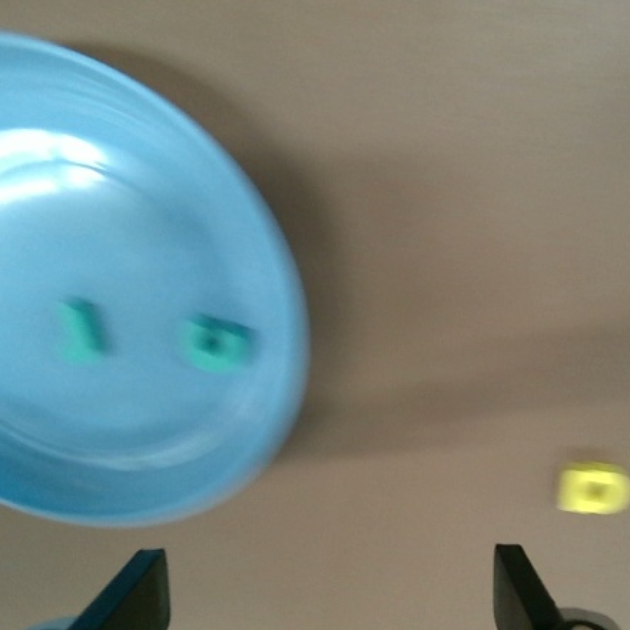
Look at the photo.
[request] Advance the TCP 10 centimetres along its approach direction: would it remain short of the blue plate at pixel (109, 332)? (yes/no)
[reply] no
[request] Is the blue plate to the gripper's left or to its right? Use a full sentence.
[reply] In the photo, the blue plate is found to the left of the gripper.
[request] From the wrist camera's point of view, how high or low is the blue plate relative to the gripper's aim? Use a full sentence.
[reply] In the end effector frame, the vertical misalignment between the approach axis and the blue plate is 6.3 centimetres up.
